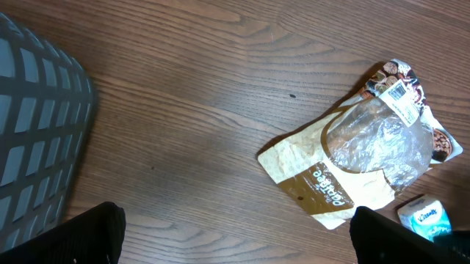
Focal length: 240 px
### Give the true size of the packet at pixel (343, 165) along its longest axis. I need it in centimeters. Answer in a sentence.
It's 20.3 centimeters long.

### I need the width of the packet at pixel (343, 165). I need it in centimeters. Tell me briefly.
12.4 centimeters

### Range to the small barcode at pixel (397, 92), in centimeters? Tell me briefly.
Depth: 28.8 centimeters.

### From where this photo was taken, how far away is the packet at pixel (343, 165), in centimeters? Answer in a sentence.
The camera is 27.9 centimeters from the packet at pixel (343, 165).

